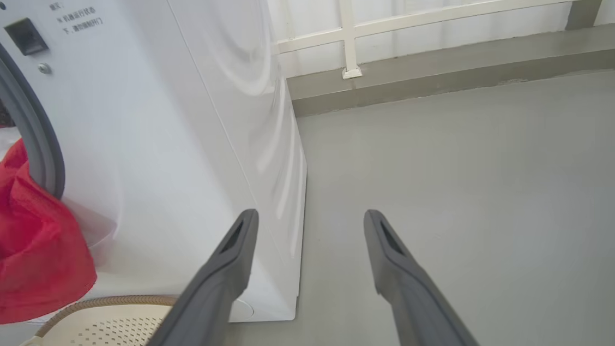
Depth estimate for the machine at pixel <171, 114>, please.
19.4cm

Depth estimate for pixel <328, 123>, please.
90.6cm

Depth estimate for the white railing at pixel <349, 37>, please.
91.5cm

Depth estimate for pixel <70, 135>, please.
22.8cm

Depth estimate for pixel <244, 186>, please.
28.9cm

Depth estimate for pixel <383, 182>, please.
64.5cm

